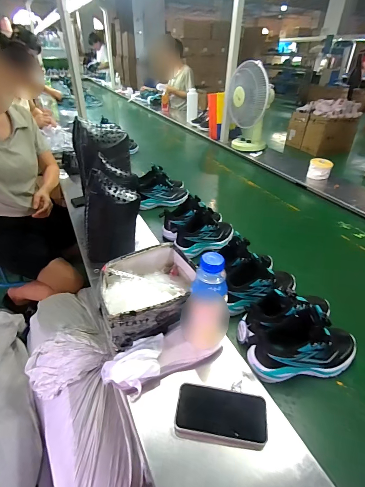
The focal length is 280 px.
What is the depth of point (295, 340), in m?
0.510
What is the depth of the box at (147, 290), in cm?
62.6
